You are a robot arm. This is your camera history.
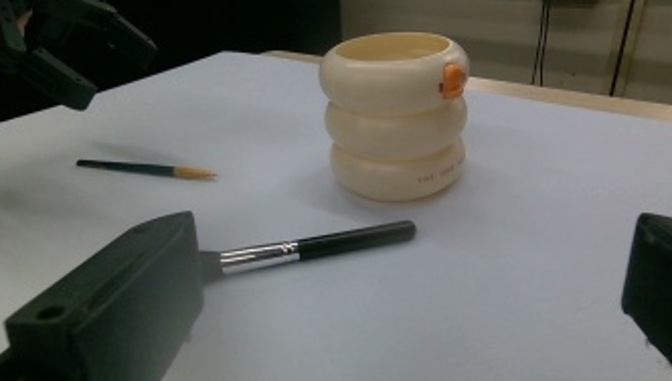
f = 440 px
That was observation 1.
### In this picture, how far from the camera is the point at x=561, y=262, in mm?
244 millimeters.

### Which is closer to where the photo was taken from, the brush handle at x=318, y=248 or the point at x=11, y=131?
The brush handle at x=318, y=248.

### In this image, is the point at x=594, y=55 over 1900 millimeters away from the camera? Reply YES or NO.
NO.

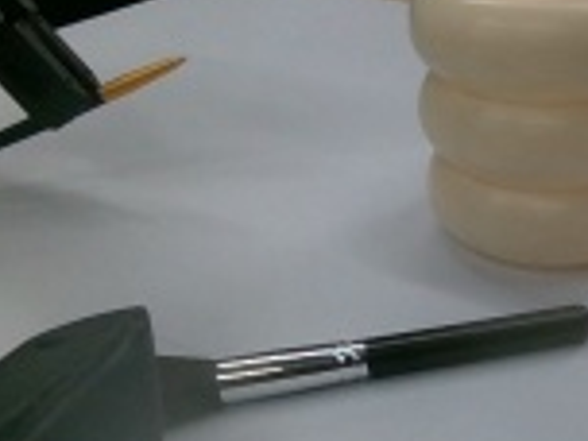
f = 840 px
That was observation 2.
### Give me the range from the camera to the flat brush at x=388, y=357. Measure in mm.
263 millimeters.

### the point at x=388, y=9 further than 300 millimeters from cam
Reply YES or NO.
YES.

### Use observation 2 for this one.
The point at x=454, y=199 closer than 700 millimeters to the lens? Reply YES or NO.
YES.

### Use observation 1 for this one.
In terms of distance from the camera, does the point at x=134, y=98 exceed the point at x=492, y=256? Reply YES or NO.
YES.

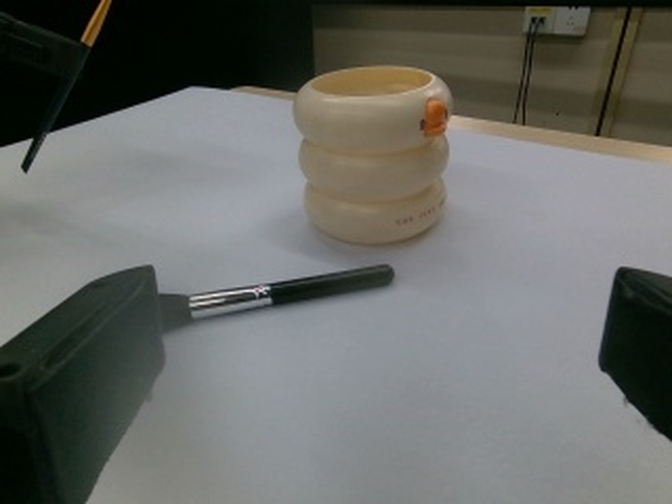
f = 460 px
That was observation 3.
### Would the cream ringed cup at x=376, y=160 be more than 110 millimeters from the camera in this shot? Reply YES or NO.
YES.

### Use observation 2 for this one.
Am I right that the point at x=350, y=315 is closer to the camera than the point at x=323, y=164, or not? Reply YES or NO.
YES.

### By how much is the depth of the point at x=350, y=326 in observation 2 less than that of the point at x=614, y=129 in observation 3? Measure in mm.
1097 millimeters.

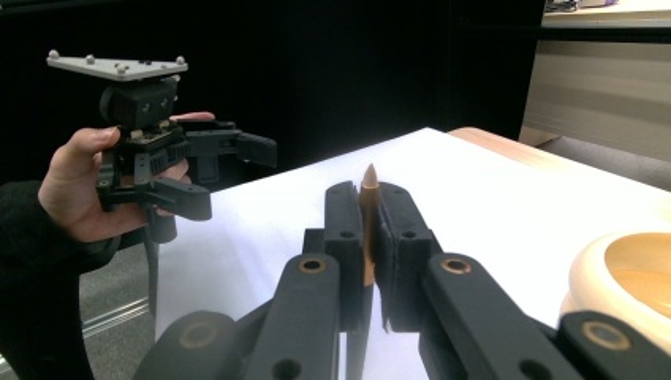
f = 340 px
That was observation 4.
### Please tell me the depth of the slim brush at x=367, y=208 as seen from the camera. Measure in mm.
87 millimeters.

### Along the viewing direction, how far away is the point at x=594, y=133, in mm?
1412 millimeters.

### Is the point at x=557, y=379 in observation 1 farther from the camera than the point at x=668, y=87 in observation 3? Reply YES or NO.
NO.

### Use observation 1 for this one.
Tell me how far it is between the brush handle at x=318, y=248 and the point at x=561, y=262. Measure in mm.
144 millimeters.

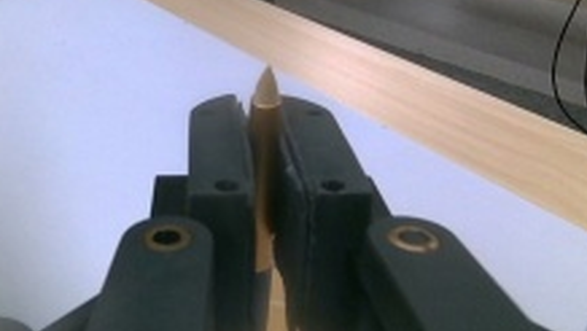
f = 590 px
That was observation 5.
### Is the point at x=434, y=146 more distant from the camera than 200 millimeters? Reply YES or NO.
YES.

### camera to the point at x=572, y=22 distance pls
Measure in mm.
1492 millimeters.

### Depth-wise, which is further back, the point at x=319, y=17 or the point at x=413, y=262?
The point at x=319, y=17.

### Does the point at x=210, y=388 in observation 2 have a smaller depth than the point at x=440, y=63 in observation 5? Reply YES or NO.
YES.

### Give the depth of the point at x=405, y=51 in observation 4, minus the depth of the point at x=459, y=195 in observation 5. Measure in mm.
664 millimeters.

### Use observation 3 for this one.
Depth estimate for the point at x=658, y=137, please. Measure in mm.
1331 millimeters.

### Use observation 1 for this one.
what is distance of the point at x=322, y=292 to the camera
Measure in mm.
248 millimeters.

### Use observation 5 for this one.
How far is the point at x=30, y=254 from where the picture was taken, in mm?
305 millimeters.

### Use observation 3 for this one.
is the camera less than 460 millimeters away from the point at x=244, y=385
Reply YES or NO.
YES.

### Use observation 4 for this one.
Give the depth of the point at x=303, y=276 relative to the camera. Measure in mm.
62 millimeters.

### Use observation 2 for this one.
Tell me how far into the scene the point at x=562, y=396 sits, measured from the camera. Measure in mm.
242 millimeters.

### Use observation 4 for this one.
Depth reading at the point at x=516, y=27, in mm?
1150 millimeters.

